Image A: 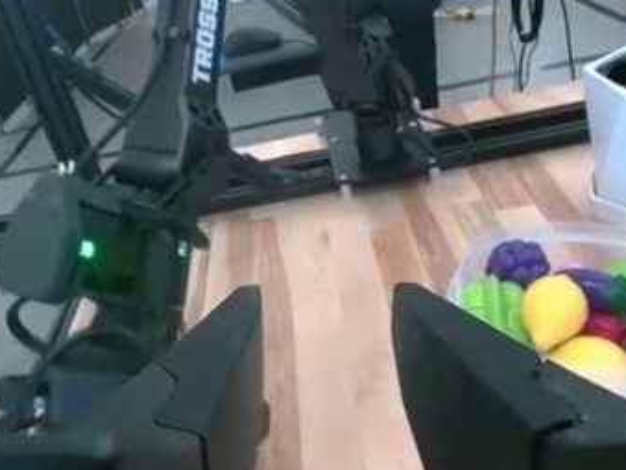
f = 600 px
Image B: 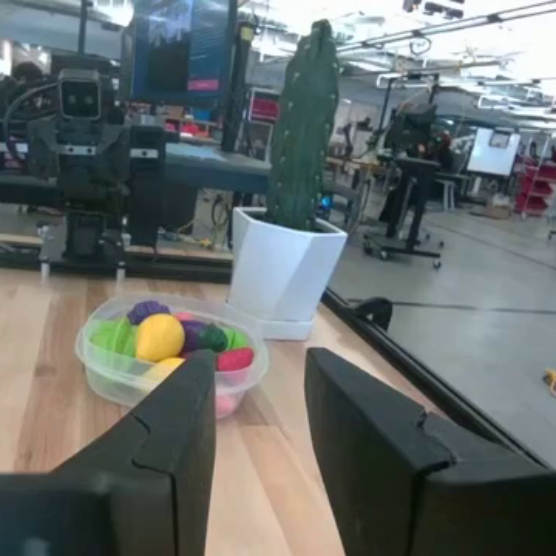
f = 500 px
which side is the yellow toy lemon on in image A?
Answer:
right
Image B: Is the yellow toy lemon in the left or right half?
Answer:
left
